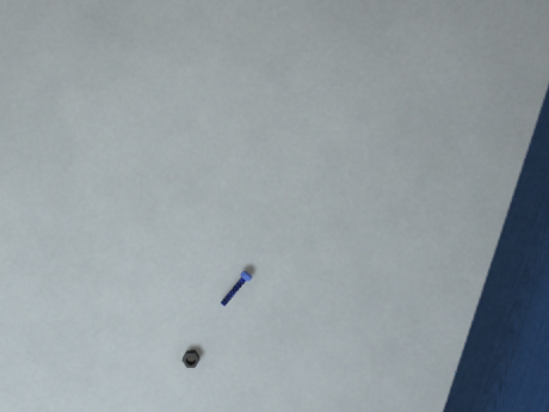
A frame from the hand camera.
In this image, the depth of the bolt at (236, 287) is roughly 35.1cm.
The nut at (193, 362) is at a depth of 36.3cm.
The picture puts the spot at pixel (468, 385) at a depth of 106.7cm.
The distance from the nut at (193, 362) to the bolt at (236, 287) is 5.9cm.
